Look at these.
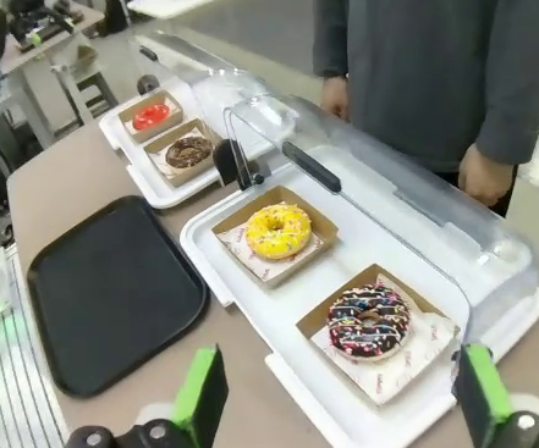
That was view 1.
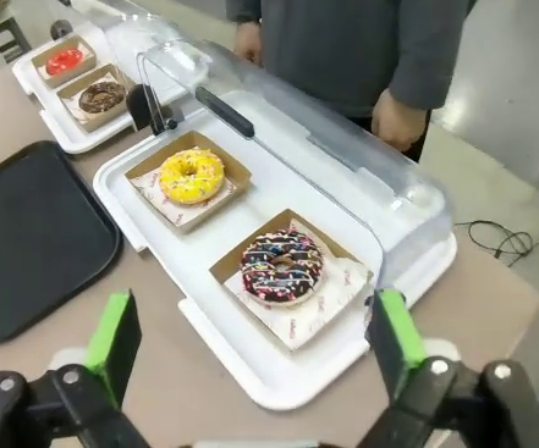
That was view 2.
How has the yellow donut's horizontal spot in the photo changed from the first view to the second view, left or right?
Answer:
left
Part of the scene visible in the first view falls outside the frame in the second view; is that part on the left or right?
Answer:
left
